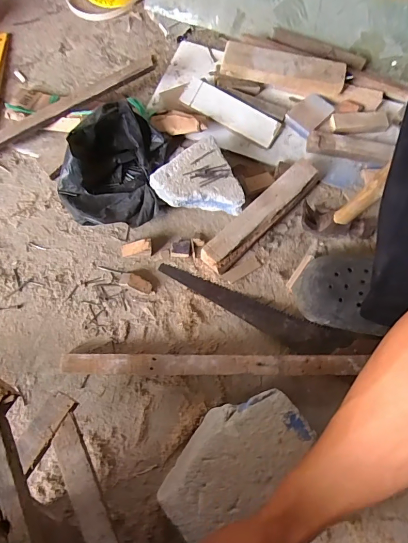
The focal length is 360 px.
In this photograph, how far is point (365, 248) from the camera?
0.624m

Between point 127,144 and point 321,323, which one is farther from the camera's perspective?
point 127,144

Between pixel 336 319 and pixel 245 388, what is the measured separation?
16.6cm

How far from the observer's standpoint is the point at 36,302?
0.544 metres

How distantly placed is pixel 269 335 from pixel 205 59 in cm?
55.1

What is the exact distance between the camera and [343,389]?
52.8 centimetres

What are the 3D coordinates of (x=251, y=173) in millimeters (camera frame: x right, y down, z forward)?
(81, -168, 645)

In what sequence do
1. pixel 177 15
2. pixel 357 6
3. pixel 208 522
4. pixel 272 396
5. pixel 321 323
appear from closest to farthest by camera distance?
1. pixel 208 522
2. pixel 272 396
3. pixel 321 323
4. pixel 357 6
5. pixel 177 15

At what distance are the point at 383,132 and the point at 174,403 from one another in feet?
1.998

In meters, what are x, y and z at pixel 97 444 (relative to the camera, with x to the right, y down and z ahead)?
(-0.149, 0.243, 0.475)

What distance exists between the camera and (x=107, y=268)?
0.575 metres

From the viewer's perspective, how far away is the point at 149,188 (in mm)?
572

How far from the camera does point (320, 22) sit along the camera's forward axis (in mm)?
712

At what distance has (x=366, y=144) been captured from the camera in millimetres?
664

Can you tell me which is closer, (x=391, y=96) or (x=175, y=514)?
(x=175, y=514)

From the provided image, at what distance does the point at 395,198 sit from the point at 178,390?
0.363m

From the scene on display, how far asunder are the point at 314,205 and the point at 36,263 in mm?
481

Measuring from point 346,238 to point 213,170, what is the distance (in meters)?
0.251

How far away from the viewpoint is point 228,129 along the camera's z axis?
657mm

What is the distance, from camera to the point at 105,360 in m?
0.498

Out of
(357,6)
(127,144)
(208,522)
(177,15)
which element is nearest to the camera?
(208,522)

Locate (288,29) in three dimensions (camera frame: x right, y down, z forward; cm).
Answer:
(15.7, -45.1, 72.0)
